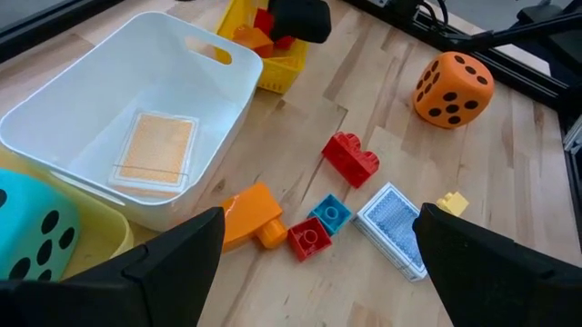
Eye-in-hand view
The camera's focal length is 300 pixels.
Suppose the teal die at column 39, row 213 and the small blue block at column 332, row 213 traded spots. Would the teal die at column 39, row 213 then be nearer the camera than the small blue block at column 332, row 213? no
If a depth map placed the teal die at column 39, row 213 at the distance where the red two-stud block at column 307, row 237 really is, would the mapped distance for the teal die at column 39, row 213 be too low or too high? too high
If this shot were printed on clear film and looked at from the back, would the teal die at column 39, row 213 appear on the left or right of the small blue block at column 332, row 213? right
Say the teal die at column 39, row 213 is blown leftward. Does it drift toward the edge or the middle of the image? the edge
